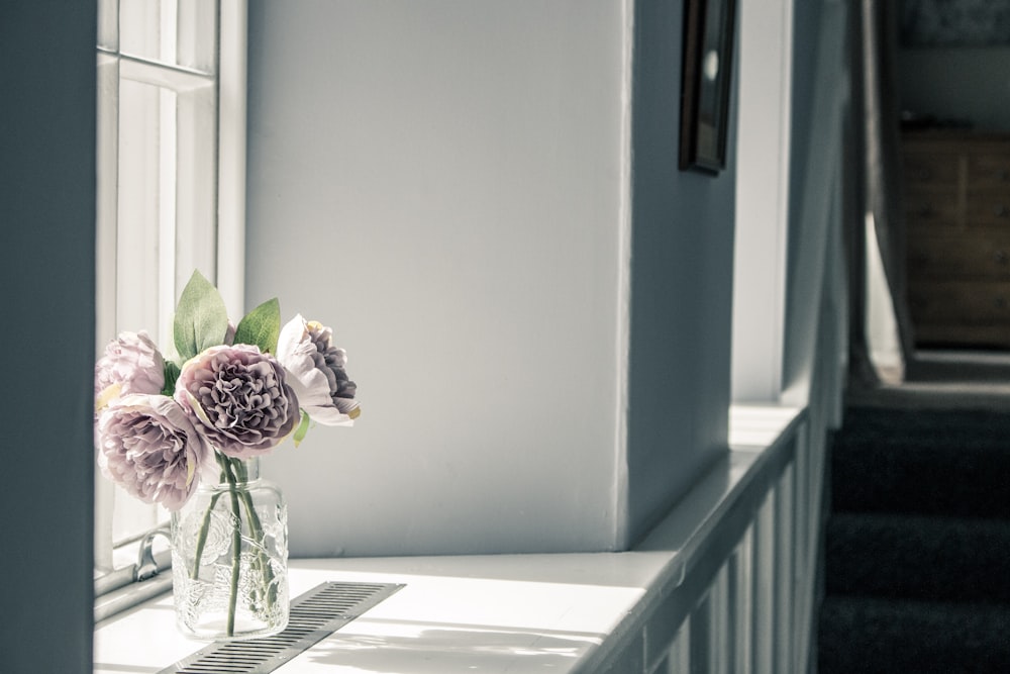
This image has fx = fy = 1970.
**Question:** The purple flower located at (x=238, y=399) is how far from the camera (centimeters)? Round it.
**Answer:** 149cm

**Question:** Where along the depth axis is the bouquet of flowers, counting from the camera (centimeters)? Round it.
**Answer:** 148cm

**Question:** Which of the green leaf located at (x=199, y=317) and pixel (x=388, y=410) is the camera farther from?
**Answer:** pixel (x=388, y=410)

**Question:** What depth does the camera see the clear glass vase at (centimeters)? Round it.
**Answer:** 157cm

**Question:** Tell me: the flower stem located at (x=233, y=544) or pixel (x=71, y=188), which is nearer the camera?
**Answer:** pixel (x=71, y=188)

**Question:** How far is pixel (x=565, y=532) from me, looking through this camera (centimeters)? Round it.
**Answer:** 196cm

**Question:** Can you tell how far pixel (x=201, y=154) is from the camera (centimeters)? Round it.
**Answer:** 187cm

